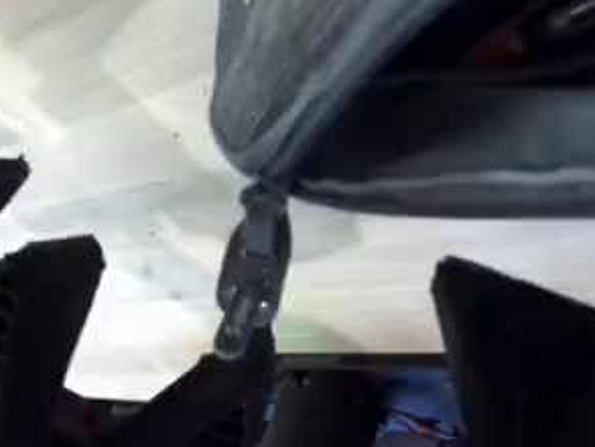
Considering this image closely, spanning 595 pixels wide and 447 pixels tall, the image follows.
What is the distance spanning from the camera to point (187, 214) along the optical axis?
0.379m

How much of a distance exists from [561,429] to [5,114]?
1.010 ft

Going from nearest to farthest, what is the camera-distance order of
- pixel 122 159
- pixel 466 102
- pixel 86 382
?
pixel 466 102
pixel 122 159
pixel 86 382

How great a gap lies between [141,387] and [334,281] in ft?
0.983

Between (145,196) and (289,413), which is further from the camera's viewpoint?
(289,413)

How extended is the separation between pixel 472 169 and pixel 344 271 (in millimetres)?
227

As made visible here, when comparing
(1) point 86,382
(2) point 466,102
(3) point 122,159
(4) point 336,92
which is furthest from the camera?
(1) point 86,382

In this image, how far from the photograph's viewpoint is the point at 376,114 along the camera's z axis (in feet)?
0.584

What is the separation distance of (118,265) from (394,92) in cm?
30.3

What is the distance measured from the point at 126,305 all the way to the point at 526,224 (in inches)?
11.28

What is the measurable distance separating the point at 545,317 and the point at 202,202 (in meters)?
0.236

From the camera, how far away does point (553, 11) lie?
0.562 feet

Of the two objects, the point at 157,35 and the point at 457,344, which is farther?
the point at 157,35

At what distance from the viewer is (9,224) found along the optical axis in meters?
0.447

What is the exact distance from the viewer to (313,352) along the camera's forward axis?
46.3 centimetres

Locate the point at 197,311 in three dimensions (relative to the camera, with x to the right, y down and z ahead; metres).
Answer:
(-0.064, 0.056, 0.469)

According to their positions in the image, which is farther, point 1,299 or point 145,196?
point 145,196

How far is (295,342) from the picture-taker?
46.0 centimetres

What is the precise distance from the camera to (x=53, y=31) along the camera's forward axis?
11.60 inches

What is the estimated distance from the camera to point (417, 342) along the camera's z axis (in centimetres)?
41.5

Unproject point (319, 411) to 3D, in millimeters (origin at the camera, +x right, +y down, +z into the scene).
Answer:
(12, 110, 435)

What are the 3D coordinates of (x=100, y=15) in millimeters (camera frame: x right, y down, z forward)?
(-75, -80, 280)

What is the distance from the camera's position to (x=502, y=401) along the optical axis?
139 millimetres
